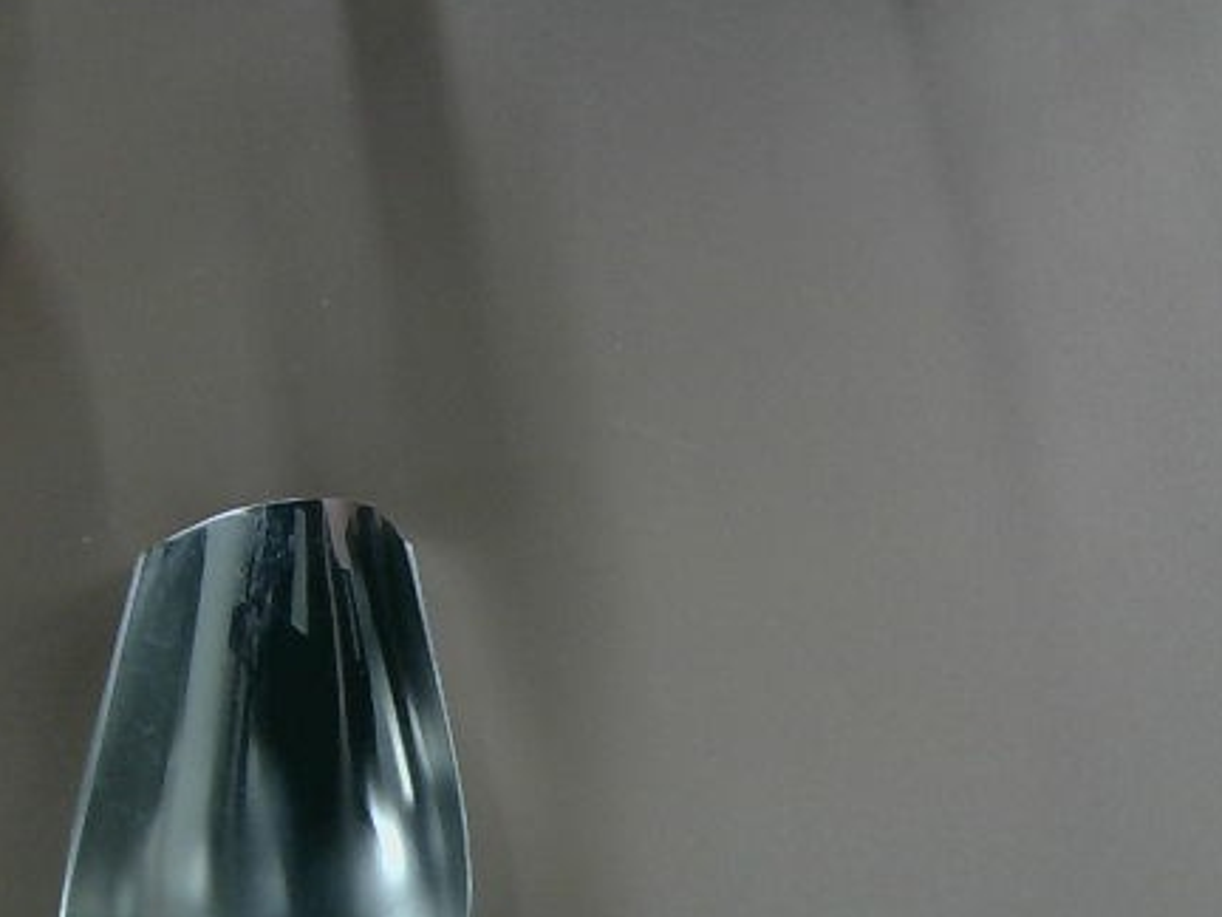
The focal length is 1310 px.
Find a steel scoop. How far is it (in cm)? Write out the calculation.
Location: (267, 827)
Edge pixels: (77, 812), (465, 812)
Apparent size = 465 - 77 = 388 px
Real size: about 9.3 cm
Distance = focal length * real size / apparent size = 1310 * 9.3 / 388 = 31.4 cm
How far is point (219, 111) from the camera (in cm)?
35.3
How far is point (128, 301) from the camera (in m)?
0.351
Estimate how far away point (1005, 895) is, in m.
0.348
